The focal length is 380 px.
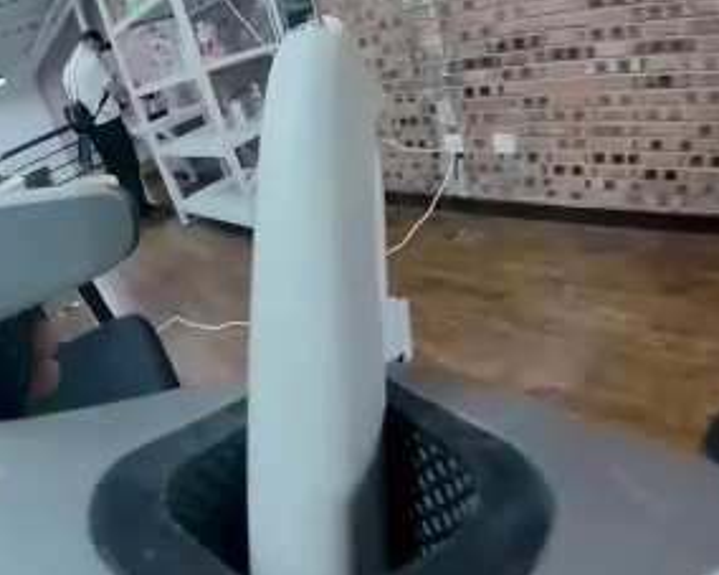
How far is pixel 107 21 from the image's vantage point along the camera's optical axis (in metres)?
1.705

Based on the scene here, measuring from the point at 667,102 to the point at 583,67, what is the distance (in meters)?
0.337

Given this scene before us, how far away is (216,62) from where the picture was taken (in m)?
1.521

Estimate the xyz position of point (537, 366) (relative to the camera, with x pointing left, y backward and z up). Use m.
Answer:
(-0.533, -1.149, -0.254)

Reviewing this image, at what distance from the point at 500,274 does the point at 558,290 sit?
232 mm

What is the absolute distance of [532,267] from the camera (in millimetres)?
1468

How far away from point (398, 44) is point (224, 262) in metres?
1.470

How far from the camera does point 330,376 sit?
0.249 ft

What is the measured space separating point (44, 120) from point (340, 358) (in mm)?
5990

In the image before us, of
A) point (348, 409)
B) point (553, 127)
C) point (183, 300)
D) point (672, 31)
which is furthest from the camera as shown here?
point (183, 300)

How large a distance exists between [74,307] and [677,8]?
3.189 meters

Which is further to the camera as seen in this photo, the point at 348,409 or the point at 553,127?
the point at 553,127

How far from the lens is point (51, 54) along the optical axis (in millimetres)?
3572

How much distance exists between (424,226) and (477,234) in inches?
10.90

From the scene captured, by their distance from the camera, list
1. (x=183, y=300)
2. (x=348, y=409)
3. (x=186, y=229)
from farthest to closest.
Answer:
(x=186, y=229)
(x=183, y=300)
(x=348, y=409)

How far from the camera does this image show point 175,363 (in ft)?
4.997

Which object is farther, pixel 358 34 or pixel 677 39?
pixel 358 34

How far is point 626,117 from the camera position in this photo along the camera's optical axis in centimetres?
118.6

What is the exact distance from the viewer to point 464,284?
150.9cm

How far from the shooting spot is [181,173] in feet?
10.598

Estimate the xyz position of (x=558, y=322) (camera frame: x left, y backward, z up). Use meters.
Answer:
(-0.655, -1.243, -0.141)

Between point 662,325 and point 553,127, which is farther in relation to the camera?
point 553,127

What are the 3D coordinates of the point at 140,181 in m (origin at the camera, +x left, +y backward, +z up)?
(1.763, -2.724, 0.773)
